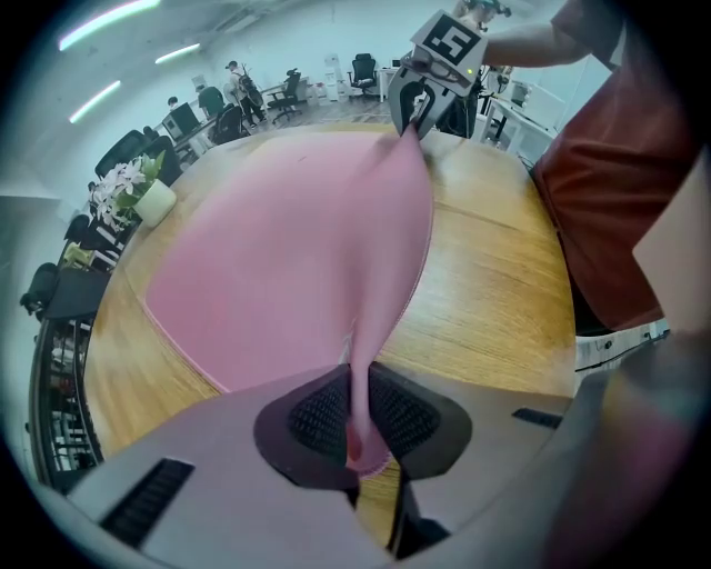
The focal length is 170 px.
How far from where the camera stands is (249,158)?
0.940 feet

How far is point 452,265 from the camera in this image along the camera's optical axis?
0.147 m

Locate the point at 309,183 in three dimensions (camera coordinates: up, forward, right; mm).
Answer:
(133, 208, -64)

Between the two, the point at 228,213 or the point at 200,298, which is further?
the point at 228,213

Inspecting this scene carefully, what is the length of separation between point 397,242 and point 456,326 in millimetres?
90

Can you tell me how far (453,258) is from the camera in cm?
15.0

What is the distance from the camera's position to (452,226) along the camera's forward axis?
16.5cm

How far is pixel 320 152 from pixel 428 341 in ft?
1.050

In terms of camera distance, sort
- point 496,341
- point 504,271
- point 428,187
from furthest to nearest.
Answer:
point 428,187, point 504,271, point 496,341

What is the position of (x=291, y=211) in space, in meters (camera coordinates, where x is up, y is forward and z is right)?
(0.084, 0.188, -0.078)

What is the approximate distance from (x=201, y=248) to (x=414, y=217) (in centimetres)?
27.9

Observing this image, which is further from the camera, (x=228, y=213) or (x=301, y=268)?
(x=228, y=213)

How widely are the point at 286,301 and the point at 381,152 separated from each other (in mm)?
258

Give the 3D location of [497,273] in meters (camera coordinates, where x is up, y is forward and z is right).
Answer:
(0.007, 0.139, 0.142)

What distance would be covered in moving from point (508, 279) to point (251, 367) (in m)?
0.256

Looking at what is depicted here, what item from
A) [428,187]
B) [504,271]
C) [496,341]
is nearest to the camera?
[496,341]

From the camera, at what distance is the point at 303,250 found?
16.2 centimetres

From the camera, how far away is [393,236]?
6.06 inches

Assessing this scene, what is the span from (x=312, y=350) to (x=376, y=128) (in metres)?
0.417

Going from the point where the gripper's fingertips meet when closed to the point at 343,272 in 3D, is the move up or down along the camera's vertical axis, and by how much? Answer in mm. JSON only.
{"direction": "up", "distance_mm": 60}

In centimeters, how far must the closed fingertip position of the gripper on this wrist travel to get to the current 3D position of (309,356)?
5.3

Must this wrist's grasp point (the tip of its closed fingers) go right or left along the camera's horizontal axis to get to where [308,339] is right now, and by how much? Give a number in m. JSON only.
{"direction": "left", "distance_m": 0.048}

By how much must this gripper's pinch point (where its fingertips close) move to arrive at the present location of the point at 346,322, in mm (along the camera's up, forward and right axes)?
(18, 26, -16)

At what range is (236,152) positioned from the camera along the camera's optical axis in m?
0.329

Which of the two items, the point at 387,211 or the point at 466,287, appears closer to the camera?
the point at 466,287

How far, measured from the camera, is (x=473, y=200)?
18.0 centimetres

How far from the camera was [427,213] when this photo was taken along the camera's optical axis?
0.545 feet
